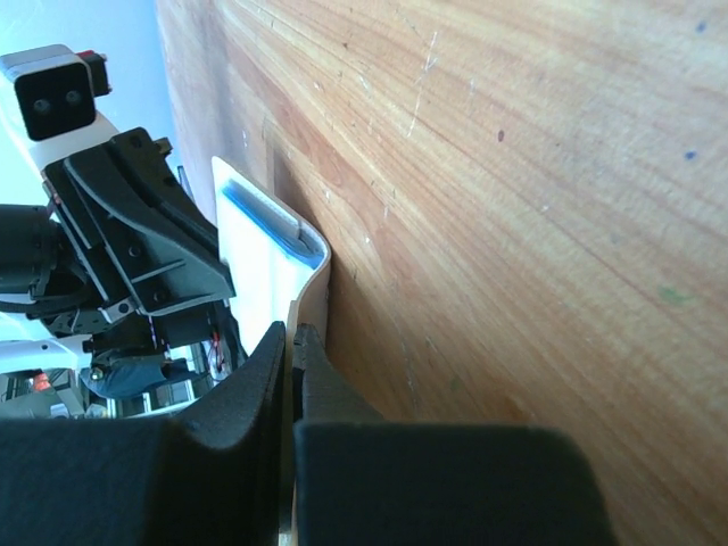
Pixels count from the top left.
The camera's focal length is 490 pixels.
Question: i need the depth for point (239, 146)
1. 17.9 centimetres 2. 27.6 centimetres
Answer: 2

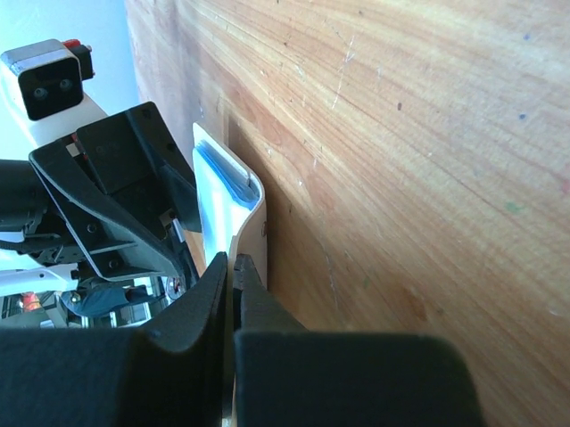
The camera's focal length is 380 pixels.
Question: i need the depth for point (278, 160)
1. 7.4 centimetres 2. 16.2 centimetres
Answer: 2

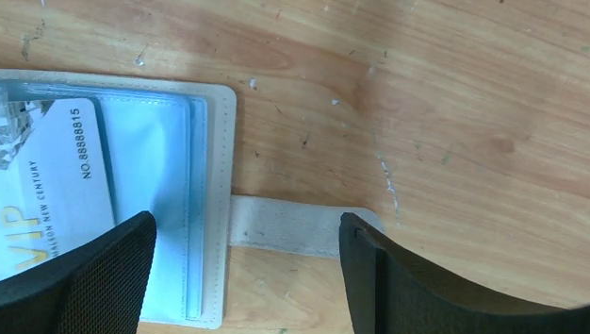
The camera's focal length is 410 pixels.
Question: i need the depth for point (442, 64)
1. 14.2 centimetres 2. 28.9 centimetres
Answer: 1

